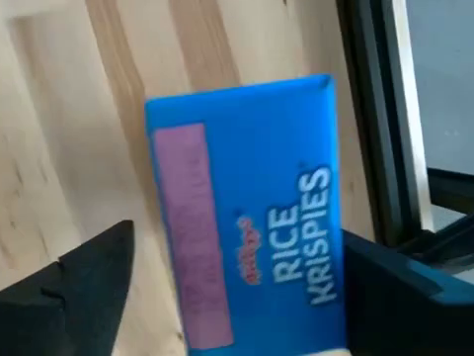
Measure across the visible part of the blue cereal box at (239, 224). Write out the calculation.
Actual span ≈ 3.9 cm
Endpoints: (168, 235), (339, 210)
Span in the image = √((339 - 168)² + (235 - 210)²) = 173 px
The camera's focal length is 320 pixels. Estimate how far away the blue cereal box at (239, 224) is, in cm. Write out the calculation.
Distance from the camera = focal length · actual span / span in the image = 320 · 3.9 / 173 = 7.2 cm
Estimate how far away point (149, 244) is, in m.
0.197
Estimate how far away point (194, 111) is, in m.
0.067
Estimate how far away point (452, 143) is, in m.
1.014
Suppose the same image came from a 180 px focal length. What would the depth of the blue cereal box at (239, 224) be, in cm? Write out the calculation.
Distance from the camera = focal length · actual span / span in the image = 180 · 3.9 / 173 = 4.1 cm
